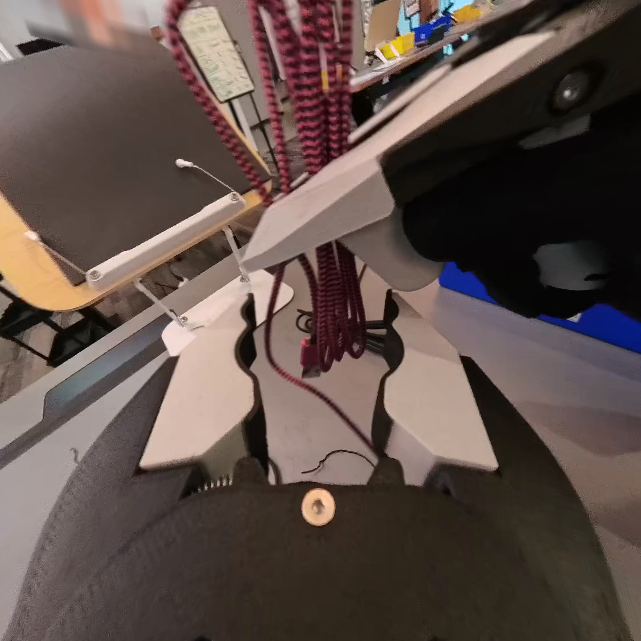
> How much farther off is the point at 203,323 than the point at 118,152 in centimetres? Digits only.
12.5
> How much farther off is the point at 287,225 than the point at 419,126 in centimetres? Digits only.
2.5
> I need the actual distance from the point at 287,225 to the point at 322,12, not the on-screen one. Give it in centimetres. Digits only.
5.7
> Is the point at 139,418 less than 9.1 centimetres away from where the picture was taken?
Yes
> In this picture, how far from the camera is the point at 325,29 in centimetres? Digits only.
7.6
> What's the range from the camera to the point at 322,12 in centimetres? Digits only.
7.4
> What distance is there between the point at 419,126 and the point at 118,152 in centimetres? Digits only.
44.0
